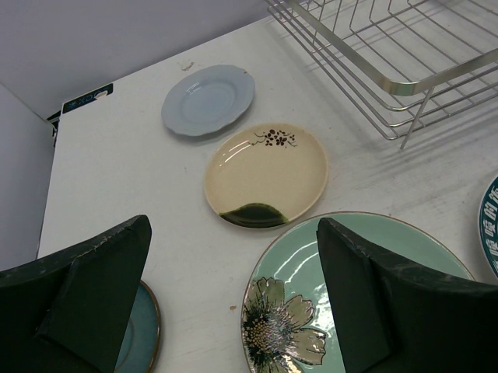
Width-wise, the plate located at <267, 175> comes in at 0.15 metres.
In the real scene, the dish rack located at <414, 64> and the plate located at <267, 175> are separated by 0.26 metres, point to point.
